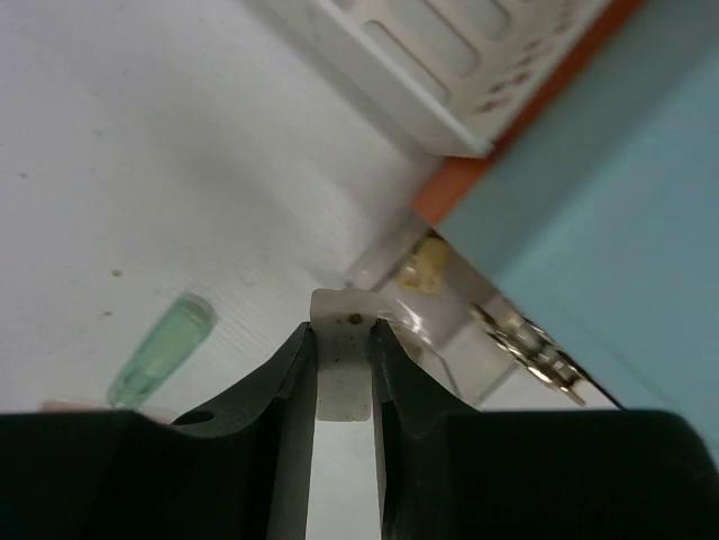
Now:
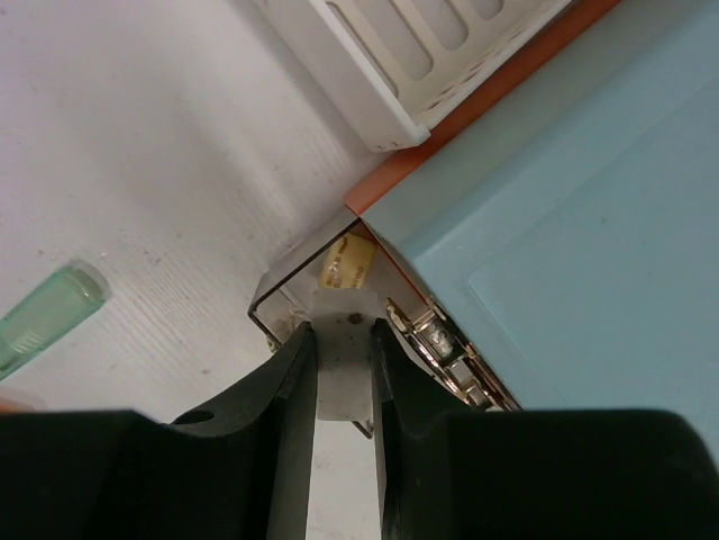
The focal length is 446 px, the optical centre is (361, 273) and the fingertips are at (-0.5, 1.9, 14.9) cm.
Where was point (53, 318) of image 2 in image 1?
[176, 346]
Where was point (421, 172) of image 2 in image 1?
[492, 172]
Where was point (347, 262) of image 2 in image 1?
[423, 263]
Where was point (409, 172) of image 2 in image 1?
[478, 173]
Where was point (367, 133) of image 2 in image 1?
[427, 140]
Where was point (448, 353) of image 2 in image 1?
[536, 348]
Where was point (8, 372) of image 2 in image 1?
[148, 394]
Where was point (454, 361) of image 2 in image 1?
[540, 353]
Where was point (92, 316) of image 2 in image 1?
[206, 339]
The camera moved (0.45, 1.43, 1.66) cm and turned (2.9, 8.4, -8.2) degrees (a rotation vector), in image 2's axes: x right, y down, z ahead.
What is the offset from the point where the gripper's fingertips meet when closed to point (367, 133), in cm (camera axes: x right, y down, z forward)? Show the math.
Same point in image 1: (427, 140)
Lens distortion: small
Corrected for the turn = (427, 140) rotated by (-2.9, -8.4, 8.2) degrees = (377, 172)
Disparity in y = 172 - 133 = 39 px
Pixels from centre = 172 - 273 = -101 px
Depth = (focal length × move down - pixels from centre × move ahead) / disparity = (446 × 1.43 - (-101) × 1.66) / 39 = (637.78 - (-167.66)) / 39 = 805.44 / 39 = 20.7 cm
Right of the camera = (x - centre x) × depth / focal length = (367 - 361) × 20.7 / 446 = 0.3 cm
Down from the camera = (y - centre y) × depth / focal length = (133 - 273) × 20.7 / 446 = -6.5 cm
From the fingertips = (right, down, depth) - fingertips = (0.3, -6.5, 20.7) - (-0.5, 1.9, 14.9) = (0.8, -8.4, 5.8) cm
Would closing now pinch that exact spot? no
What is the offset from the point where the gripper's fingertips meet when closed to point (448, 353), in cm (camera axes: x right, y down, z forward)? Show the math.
Same point in image 1: (536, 348)
Lens distortion: small
Corrected for the turn = (536, 348) rotated by (-2.9, -8.4, 8.2) degrees = (452, 387)
Disparity in y = 387 - 353 = 34 px
Pixels from centre = 387 - 273 = 114 px
Depth = (focal length × move down - pixels from centre × move ahead) / disparity = (446 × 1.43 - 114 × 1.66) / 34 = (637.78 - 189.24) / 34 = 448.54 / 34 = 13.2 cm
Right of the camera = (x - centre x) × depth / focal length = (448 - 361) × 13.2 / 446 = 2.6 cm
Down from the camera = (y - centre y) × depth / focal length = (353 - 273) × 13.2 / 446 = 2.4 cm
From the fingertips = (right, down, depth) - fingertips = (2.6, 2.4, 13.2) - (-0.5, 1.9, 14.9) = (3.1, 0.5, -1.7) cm
Would closing now pinch that exact spot? maybe
